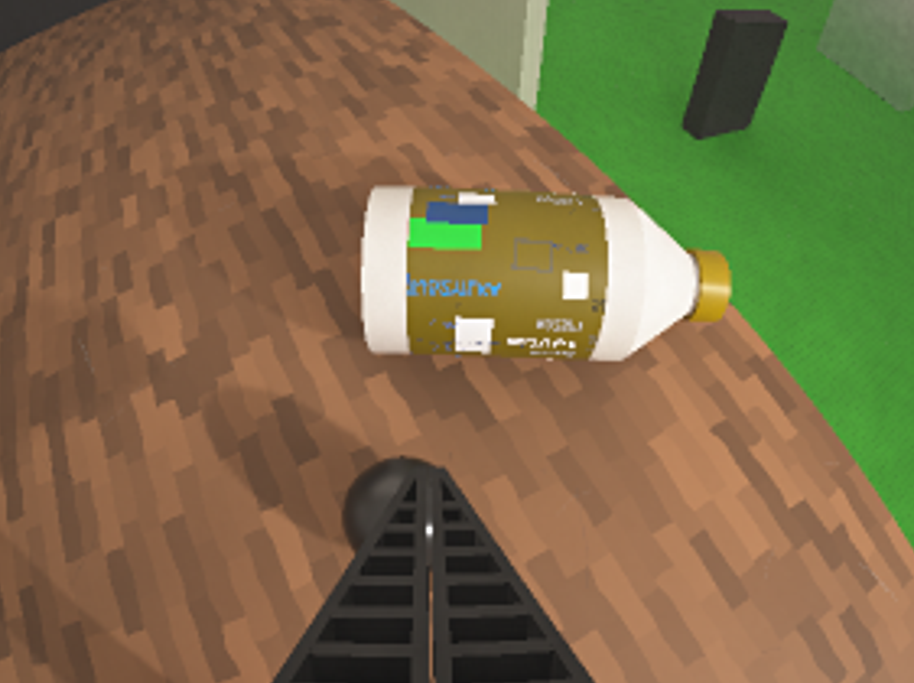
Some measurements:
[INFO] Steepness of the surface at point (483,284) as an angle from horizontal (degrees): 49
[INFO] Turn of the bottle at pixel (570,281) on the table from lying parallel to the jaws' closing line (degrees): 4
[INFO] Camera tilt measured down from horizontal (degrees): 55
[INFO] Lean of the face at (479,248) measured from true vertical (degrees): 62
